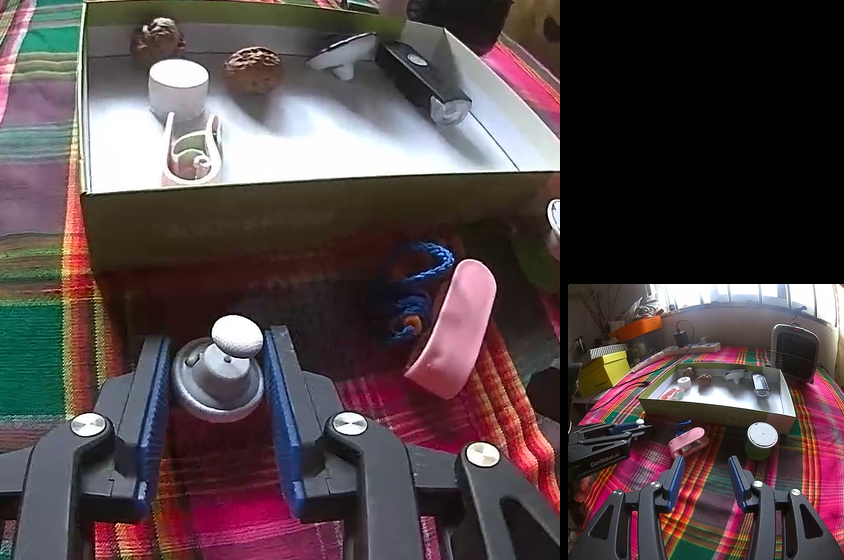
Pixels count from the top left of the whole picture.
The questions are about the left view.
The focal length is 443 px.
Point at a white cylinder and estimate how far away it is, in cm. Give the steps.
Position in the image: (178, 88)
Opposite edges: (148, 85), (207, 92)
Apparent span = sqrt((207 - 148)^2 + (92 - 85)^2) = 59 px
Physical span ≈ 2.6 cm
Depth = focal length * physical span / apparent span = 443 * 2.6 / 59 = 19.5 cm
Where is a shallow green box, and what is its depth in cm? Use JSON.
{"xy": [287, 211], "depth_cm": 13.7}
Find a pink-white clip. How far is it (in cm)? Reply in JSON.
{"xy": [191, 157], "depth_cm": 16.0}
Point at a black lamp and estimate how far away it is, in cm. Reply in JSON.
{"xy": [423, 81], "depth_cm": 22.3}
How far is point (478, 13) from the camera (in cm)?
27.9
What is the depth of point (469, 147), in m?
0.223
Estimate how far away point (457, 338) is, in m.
0.118
